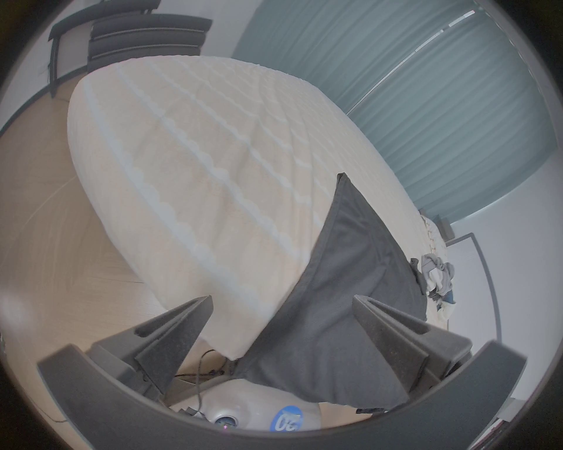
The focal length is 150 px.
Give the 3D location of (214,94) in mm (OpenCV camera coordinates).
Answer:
(-131, -257, 228)

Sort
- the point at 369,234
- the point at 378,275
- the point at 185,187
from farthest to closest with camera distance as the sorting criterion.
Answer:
the point at 369,234 > the point at 378,275 > the point at 185,187

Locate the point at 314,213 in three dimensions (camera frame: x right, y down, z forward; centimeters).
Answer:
(5.2, -1.8, 23.7)

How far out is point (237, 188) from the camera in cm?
17.7

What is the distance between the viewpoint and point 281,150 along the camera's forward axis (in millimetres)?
258

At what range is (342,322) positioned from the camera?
17.5cm

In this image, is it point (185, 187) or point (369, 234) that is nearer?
point (185, 187)

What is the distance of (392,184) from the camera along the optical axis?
0.79 m

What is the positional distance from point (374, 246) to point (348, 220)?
93 mm

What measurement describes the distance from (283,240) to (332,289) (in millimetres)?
94

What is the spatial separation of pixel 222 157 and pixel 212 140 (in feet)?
0.11

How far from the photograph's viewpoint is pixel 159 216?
4.70 inches

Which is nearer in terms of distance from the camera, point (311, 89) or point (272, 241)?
point (272, 241)

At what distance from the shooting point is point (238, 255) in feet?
0.48

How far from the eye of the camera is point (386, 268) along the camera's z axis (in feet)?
0.97

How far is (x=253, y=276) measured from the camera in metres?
0.15

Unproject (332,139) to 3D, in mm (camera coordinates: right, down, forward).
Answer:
(172, -288, 458)

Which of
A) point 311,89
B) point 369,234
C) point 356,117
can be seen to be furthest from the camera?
point 356,117

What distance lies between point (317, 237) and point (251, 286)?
120 millimetres

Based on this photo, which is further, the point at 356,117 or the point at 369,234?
the point at 356,117

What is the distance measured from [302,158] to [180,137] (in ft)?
0.71

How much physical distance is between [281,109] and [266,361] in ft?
1.61

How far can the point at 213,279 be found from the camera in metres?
0.13
